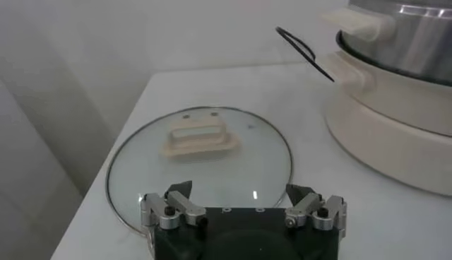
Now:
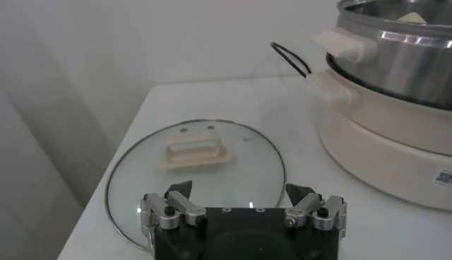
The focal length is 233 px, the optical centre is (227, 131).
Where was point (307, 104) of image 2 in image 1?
[313, 91]
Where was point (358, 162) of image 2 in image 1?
[368, 148]
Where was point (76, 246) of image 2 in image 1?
[77, 235]
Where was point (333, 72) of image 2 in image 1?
[345, 53]
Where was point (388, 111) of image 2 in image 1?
[403, 93]
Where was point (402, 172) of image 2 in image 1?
[417, 158]
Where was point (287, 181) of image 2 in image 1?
[293, 169]
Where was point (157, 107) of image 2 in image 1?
[158, 95]
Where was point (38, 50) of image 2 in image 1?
[34, 36]
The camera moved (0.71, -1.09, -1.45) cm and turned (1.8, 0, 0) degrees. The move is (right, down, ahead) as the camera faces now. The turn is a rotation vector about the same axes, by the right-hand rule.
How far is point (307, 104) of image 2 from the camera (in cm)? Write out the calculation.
Same point in image 1: (313, 91)
Lens distortion: small
Without the rotation = (313, 91) rotated by (-1.8, 0, 0) degrees = (313, 98)
Disparity in x = 313 − 307 = 6 px, too small to triangulate
Depth ≈ 53.1 cm
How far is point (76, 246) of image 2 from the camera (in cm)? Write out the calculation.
Same point in image 1: (77, 235)
Lens distortion: small
Without the rotation = (77, 235) rotated by (-1.8, 0, 0) degrees = (75, 244)
Disparity in y = 244 − 246 = -2 px, too small to triangulate
Depth ≈ 29.7 cm
